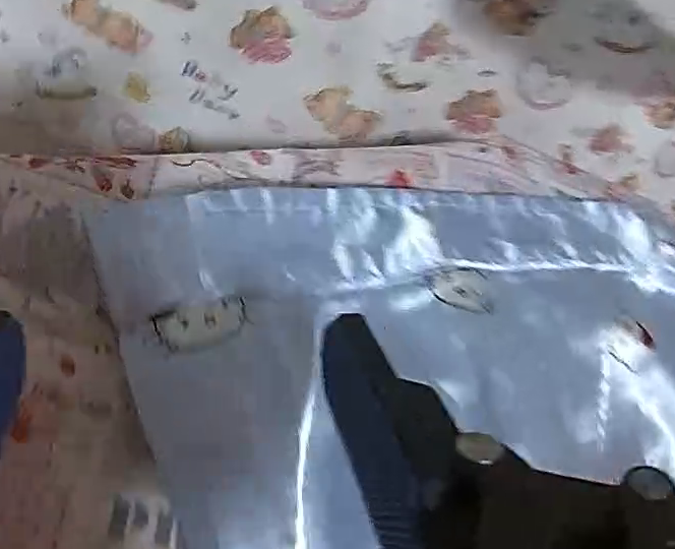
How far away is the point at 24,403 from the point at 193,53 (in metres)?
0.207

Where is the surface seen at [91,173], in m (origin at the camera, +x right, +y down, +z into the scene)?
(-0.079, -0.032, 0.188)

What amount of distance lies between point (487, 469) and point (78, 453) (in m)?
0.107

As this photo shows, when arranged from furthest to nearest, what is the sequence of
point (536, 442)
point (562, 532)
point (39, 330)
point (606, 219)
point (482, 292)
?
point (606, 219), point (482, 292), point (536, 442), point (39, 330), point (562, 532)

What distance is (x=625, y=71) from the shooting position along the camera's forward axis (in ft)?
1.002

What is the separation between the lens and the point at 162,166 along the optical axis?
0.207 meters

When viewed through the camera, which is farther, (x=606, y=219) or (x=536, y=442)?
(x=606, y=219)

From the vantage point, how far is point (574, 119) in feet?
1.080

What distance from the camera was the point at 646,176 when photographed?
0.370 metres

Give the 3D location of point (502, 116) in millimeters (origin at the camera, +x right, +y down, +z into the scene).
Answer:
(93, -81, 328)

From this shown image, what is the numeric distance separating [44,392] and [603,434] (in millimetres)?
204

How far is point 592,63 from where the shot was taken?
0.300 metres

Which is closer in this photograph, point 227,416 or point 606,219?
point 227,416

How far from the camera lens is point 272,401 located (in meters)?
0.171

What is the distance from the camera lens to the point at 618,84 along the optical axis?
31.2cm

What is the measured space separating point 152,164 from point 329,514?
12.9cm

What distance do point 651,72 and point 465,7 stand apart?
0.123 metres

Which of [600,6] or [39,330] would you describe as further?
[600,6]

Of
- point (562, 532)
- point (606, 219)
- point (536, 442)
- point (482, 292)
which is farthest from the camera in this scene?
point (606, 219)

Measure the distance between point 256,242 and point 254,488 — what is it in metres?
0.074

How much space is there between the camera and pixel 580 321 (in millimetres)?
255

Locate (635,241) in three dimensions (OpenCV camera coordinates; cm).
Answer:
(16.0, -1.0, 30.6)

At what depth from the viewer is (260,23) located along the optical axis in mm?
277
